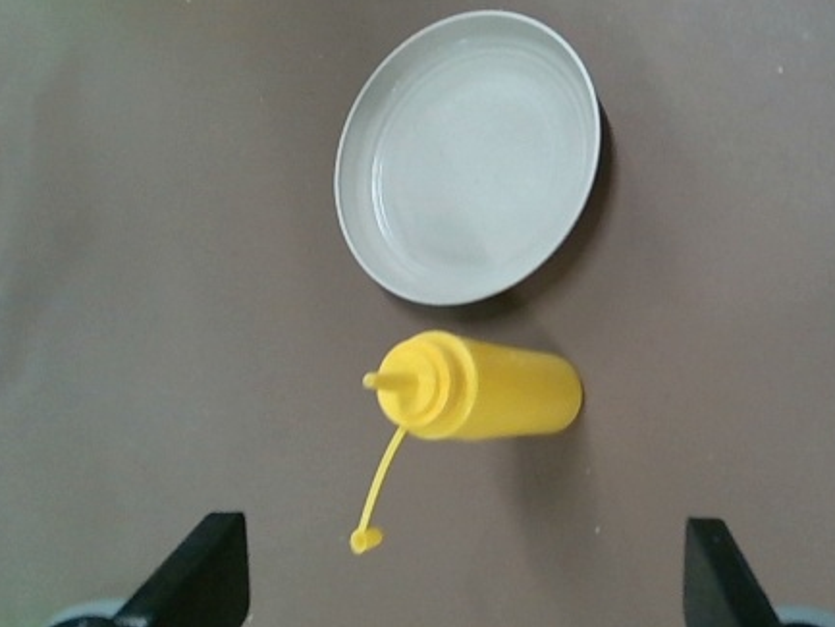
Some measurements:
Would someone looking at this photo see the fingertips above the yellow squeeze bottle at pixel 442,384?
no
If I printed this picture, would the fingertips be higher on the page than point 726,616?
yes
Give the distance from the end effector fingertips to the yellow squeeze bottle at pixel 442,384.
150 mm
